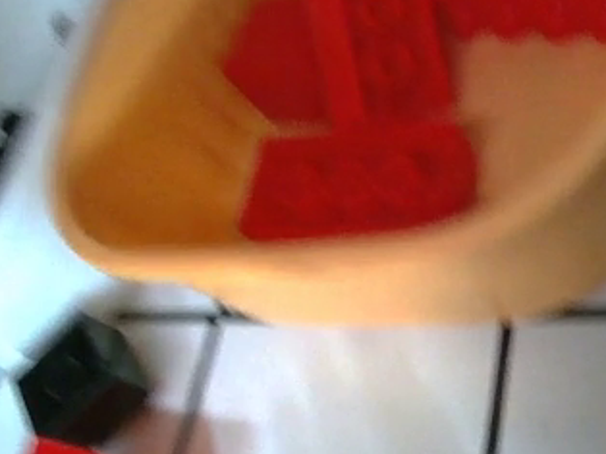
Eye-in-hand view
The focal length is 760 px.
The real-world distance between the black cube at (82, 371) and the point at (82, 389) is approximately 0.6 centimeters.
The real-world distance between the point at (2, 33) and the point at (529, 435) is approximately 34.2 centimeters.
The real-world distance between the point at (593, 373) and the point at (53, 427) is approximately 15.7 centimeters.
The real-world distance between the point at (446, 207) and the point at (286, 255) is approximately 6.5 centimeters.
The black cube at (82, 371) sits 24.1 centimeters from the camera.
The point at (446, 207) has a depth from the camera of 20.7 centimeters.
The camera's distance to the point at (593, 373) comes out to 17.5 centimeters.
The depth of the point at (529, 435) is 17.7 centimeters.
